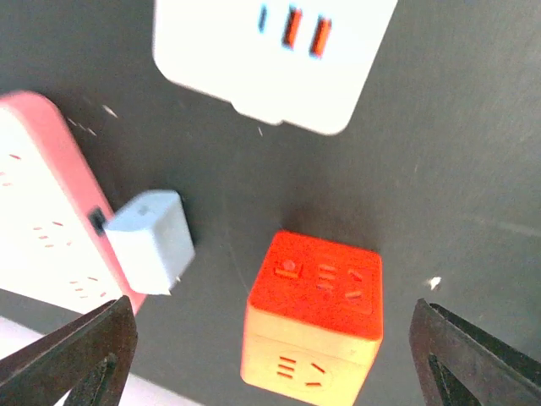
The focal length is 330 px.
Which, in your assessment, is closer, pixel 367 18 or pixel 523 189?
pixel 367 18

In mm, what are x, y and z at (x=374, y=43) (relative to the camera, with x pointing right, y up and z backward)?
(33, 52, -105)

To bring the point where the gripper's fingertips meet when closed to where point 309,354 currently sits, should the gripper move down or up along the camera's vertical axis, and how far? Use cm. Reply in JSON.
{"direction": "down", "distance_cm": 3.3}

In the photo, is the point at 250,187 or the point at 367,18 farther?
the point at 250,187

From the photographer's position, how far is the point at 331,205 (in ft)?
0.57

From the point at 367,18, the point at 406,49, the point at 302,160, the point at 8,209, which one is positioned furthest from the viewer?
the point at 8,209

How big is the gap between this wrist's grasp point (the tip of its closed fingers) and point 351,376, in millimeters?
76

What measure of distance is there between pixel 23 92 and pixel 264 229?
0.517 ft

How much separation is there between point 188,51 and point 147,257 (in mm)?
102

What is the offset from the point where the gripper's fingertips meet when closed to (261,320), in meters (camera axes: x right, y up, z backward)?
(-0.005, -0.017, -0.048)

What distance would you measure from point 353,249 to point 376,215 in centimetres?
2.4

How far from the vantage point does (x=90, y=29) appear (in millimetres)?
157

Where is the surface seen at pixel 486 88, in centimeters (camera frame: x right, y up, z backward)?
(8.4, 4.6, -12.9)

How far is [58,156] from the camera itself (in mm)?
178

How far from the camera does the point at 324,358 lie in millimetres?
145

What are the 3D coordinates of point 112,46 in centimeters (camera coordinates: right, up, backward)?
(-7.7, 7.7, -15.9)

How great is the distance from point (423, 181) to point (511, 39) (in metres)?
0.06

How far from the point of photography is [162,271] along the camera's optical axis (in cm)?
17.6

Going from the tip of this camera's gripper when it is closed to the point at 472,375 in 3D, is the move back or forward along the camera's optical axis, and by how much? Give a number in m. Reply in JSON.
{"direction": "back", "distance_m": 0.028}

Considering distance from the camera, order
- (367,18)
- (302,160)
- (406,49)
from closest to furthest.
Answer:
(367,18) → (406,49) → (302,160)

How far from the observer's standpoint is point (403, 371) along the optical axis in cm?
22.9

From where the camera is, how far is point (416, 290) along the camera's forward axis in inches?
7.45

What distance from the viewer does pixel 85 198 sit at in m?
0.19

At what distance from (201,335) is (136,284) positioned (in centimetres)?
10.6

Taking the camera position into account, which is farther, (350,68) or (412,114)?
(412,114)

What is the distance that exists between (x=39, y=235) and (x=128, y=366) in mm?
141

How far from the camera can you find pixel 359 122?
0.15 meters
